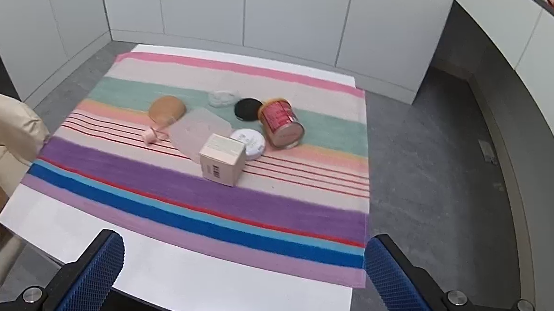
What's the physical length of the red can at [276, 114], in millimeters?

84 mm

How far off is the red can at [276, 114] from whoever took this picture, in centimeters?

44.1 cm

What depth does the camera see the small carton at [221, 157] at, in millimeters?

384 mm

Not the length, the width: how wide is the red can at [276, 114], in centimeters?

5.4 cm

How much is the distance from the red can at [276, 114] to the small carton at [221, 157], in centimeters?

11.8 cm

